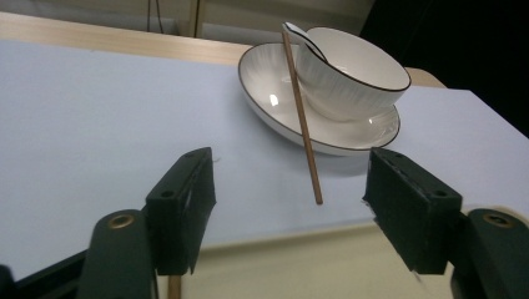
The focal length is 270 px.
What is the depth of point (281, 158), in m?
0.243
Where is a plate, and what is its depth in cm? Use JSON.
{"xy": [341, 138], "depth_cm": 27.5}
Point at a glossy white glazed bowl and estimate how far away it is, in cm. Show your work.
Position in the image: (353, 86)
Edge pixels: (298, 55), (394, 102)
Apparent size = √((394 − 298)² + (102 − 55)²) = 107 px
Physical size ≈ 9.8 cm
Depth = focal length × physical size ÷ apparent size = 270 × 9.8 ÷ 107 = 24.7 cm
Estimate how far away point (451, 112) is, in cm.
40.7
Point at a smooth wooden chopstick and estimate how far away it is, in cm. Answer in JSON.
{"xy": [306, 135], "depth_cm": 21.5}
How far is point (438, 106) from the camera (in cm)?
40.9
